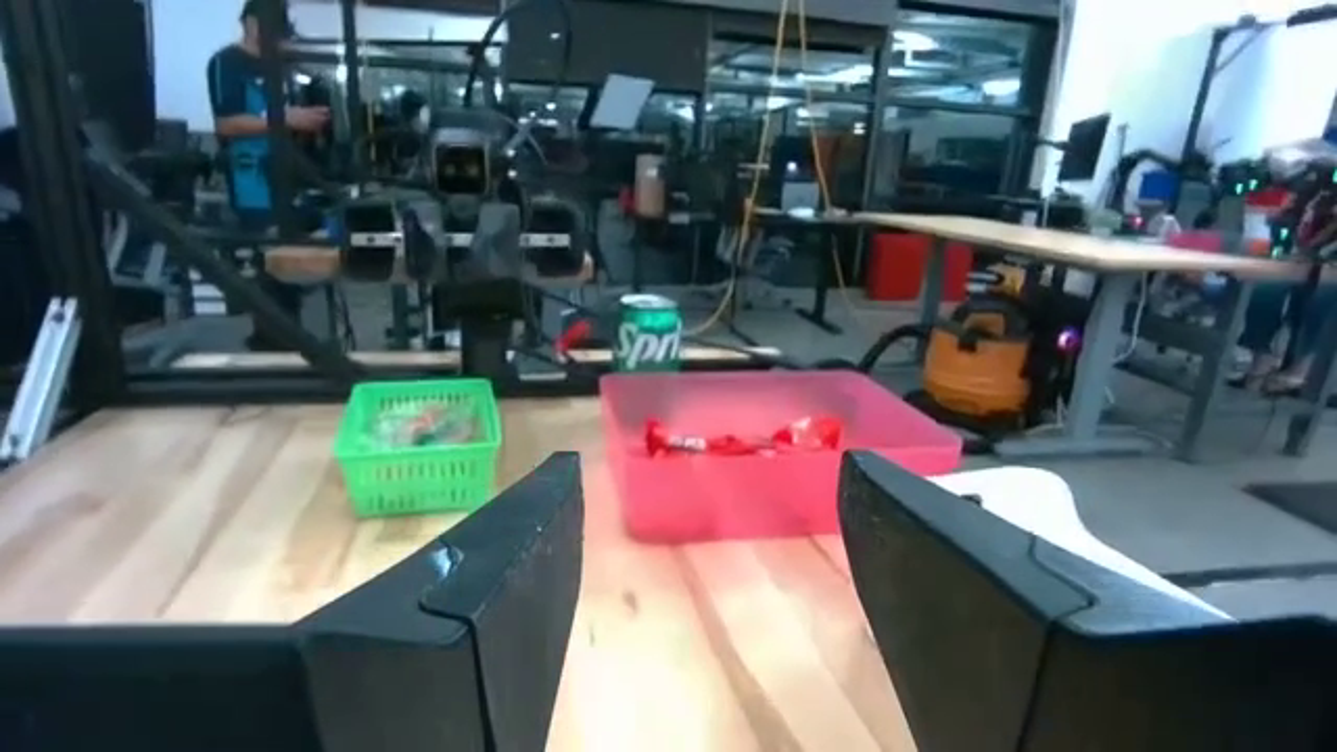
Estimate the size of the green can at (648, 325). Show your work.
Real size ≈ 7.0 cm
Endpoints: (648, 295), (648, 370)
Size in the image = 370 - 295 = 75 px
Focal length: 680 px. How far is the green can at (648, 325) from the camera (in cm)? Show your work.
Distance from the camera = focal length · real size / size in the image = 680 · 7.0 / 75 = 63.5 cm
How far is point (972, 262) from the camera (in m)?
4.83
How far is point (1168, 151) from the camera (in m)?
3.96
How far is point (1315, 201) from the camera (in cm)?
277.9
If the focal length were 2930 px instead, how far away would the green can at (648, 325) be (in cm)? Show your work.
Distance from the camera = focal length · real size / size in the image = 2930 · 7.0 / 75 = 273.5 cm
